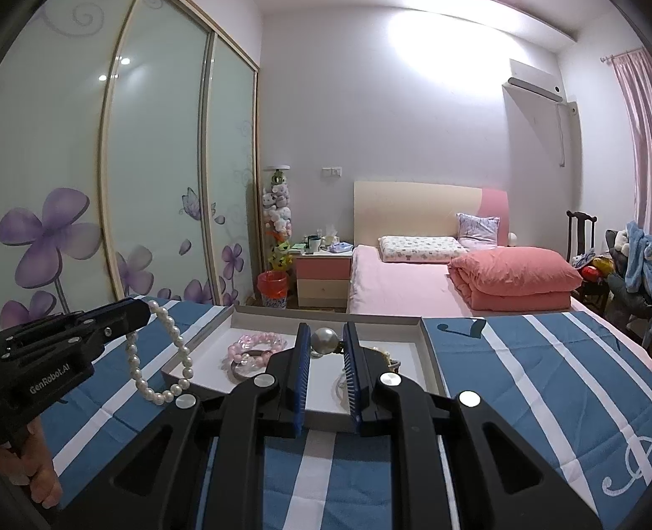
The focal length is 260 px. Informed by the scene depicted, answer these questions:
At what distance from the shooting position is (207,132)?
1.362 meters

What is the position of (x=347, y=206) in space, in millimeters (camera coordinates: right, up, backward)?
(188, 517, -2248)

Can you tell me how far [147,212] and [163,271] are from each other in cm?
32.1

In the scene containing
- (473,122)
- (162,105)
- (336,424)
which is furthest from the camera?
(473,122)

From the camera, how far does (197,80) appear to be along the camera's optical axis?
1191mm

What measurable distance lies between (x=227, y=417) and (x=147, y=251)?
1286 millimetres

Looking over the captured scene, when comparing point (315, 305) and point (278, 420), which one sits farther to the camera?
point (315, 305)

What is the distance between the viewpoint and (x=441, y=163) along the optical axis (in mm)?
2024

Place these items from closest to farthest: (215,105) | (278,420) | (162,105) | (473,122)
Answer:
(278,420), (162,105), (215,105), (473,122)

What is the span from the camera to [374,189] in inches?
83.68

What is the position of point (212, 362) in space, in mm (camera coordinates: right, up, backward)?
(-163, -140, -329)

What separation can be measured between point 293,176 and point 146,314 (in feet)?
7.411

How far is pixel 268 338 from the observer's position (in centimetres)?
38.7

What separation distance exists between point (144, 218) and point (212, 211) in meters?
0.597

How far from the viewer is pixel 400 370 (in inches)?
12.29

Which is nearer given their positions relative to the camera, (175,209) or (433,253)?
(175,209)

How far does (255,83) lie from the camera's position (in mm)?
1976

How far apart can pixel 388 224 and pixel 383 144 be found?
0.713 metres

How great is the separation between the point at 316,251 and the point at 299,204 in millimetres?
509

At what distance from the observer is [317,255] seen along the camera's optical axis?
203.8cm

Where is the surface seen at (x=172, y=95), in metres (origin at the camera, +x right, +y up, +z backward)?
(-0.854, 0.940, -1.014)

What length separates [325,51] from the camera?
1.859 metres

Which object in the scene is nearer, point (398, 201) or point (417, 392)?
point (417, 392)
